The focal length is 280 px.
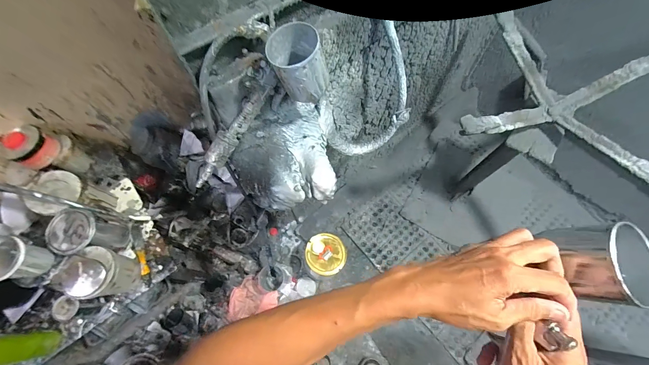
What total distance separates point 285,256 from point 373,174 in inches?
24.55

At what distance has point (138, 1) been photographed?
32.4 centimetres

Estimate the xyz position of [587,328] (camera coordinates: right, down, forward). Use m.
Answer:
(1.200, 0.664, 1.260)

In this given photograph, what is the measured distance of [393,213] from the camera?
140.3cm

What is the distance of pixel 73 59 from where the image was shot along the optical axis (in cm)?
74.4

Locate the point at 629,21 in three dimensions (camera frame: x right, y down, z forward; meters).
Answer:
(1.071, -0.565, 0.973)

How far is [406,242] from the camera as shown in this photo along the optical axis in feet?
4.455

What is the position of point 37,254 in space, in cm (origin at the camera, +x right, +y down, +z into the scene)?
(-68.1, 17.1, 65.8)

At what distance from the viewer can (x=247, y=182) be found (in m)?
0.505

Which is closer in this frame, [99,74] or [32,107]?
[32,107]

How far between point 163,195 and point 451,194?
1.326 meters

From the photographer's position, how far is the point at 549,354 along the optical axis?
27.0 centimetres

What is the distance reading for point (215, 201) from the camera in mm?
1096

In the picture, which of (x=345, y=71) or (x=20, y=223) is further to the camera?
(x=20, y=223)

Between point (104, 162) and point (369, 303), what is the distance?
1.035 metres

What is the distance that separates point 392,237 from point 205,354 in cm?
118.8

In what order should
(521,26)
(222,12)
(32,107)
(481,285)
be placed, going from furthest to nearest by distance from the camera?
(521,26), (32,107), (222,12), (481,285)

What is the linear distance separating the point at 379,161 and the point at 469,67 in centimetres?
65.2

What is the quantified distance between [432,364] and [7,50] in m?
1.670

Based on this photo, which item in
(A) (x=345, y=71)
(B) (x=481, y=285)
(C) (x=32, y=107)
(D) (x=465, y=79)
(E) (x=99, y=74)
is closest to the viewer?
(B) (x=481, y=285)

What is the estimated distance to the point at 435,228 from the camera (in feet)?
4.436

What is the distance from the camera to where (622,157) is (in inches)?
26.81
